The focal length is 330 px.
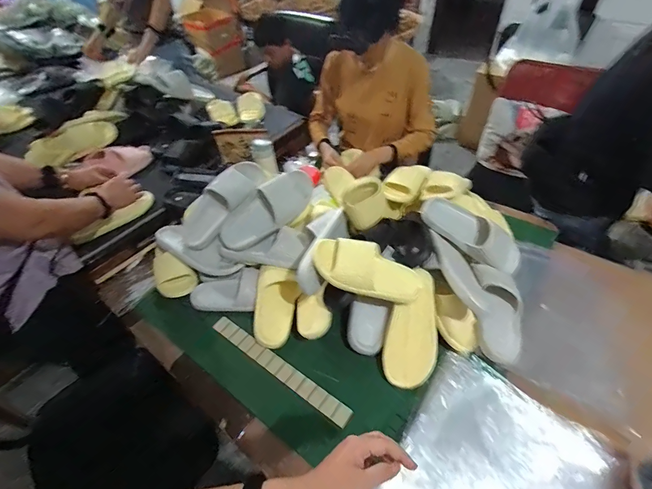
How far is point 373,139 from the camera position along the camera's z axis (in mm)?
1204

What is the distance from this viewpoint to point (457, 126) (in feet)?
6.98

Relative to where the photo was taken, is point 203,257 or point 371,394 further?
point 203,257

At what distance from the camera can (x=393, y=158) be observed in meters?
1.10

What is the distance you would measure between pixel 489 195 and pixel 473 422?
3.539ft

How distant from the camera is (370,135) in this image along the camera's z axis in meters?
1.20

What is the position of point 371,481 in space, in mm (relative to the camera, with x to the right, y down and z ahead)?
(51, 265, 364)

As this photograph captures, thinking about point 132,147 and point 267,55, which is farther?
point 267,55

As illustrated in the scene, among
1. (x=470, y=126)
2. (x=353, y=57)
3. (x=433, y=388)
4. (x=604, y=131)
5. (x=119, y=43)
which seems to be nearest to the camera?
(x=433, y=388)

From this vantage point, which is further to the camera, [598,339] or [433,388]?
[598,339]

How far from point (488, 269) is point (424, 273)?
0.17 m

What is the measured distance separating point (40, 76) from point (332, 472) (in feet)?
6.58

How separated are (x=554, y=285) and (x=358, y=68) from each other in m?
0.89

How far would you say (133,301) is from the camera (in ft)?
2.84

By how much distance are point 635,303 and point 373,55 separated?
3.234 ft

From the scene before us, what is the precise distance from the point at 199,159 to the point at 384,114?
2.191 ft

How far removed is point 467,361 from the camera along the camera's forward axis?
0.68 metres

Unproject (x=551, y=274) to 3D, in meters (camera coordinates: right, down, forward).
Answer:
(0.646, 0.085, 0.931)

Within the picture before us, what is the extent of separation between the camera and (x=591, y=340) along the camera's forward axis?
0.85 metres

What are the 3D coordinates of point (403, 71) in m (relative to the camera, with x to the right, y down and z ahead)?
(0.244, -0.546, 1.027)

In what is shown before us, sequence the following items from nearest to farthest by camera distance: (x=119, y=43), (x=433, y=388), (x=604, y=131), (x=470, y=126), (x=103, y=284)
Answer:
(x=433, y=388) < (x=604, y=131) < (x=103, y=284) < (x=119, y=43) < (x=470, y=126)

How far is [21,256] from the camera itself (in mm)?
680

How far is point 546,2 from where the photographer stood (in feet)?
5.37
